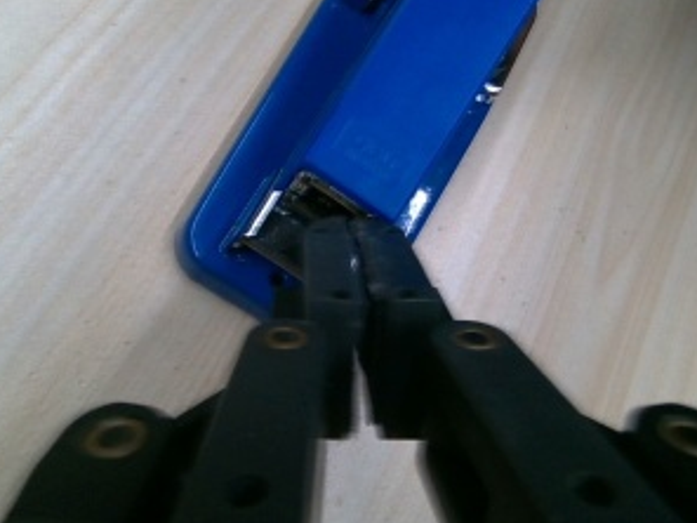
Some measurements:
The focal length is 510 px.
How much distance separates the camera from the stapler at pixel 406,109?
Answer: Estimated at 11.1 centimetres.
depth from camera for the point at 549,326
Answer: The camera is 15.4 centimetres from the point at 549,326.
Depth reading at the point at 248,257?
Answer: About 10.7 centimetres from the camera.
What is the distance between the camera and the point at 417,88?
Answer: About 11.2 centimetres.
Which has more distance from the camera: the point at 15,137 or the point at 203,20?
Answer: Probably the point at 203,20.
